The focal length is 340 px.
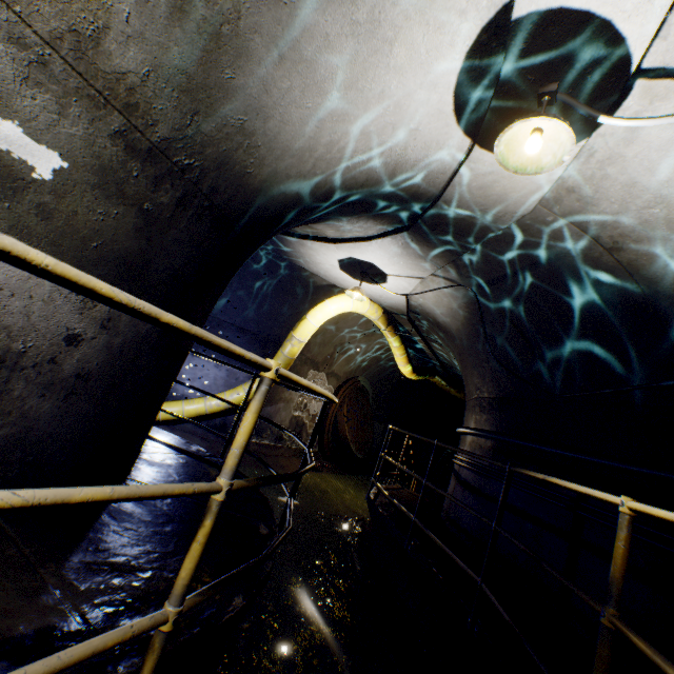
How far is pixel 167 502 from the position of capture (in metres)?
2.71

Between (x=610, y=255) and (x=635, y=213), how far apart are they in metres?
0.53

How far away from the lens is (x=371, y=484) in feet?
19.5

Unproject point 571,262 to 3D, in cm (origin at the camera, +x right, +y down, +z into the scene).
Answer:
(259, -82, 373)

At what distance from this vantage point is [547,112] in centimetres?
253

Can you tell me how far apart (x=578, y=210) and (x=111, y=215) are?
3932 millimetres

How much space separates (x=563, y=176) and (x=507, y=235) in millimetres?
1037

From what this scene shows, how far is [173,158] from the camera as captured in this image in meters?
2.15

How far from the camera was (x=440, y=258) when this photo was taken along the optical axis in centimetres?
500

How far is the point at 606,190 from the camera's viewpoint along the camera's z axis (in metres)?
2.95

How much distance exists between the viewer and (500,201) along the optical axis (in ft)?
11.6

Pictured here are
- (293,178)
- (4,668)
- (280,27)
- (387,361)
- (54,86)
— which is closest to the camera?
(4,668)

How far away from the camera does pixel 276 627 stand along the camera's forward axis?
10.8 ft

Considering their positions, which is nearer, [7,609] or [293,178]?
[7,609]

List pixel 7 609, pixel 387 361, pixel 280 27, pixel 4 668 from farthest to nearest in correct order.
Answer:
pixel 387 361 > pixel 280 27 > pixel 7 609 > pixel 4 668

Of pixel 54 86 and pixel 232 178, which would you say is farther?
pixel 232 178

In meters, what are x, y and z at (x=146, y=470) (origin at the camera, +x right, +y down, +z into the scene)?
(-1.82, 1.28, 3.23)

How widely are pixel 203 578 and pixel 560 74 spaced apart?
154 inches

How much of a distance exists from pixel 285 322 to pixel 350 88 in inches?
255

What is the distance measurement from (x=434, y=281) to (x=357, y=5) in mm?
4280

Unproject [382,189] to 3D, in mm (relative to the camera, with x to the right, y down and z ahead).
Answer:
(510, -1648, 3754)

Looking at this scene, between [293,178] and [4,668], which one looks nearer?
[4,668]

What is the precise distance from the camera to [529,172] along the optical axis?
8.14 ft
